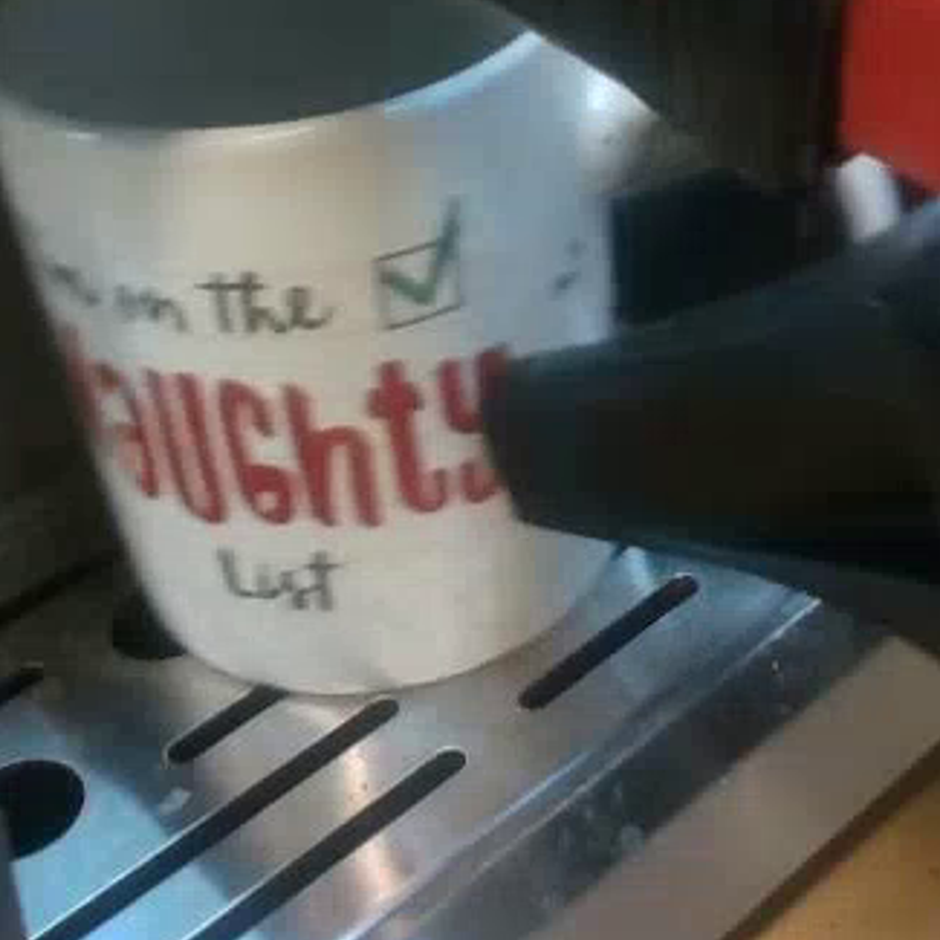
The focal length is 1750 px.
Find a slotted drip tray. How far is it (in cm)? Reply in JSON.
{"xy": [290, 900], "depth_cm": 23.4}
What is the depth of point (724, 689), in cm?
25.8
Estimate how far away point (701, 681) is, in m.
0.26
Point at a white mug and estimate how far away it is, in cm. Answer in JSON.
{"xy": [296, 172], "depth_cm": 20.8}
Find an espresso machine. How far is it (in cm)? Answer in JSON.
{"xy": [386, 915], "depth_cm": 23.2}
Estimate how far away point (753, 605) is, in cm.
27.0
